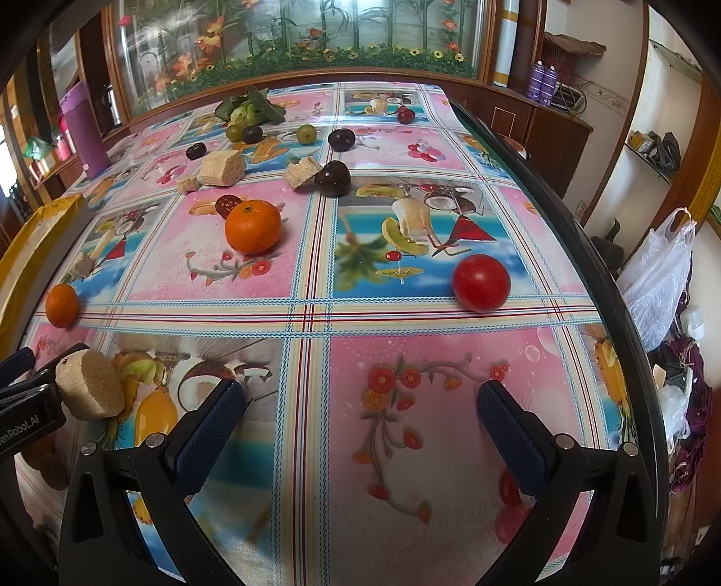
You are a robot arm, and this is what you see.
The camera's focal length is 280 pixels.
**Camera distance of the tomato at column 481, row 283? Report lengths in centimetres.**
12.1 centimetres

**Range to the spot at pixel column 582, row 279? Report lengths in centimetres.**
15.3 centimetres

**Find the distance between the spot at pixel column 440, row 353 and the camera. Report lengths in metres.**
0.124 metres

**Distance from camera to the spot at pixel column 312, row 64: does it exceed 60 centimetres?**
yes

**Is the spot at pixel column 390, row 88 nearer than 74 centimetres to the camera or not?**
yes

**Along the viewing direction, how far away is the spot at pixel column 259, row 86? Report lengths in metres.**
0.879 metres

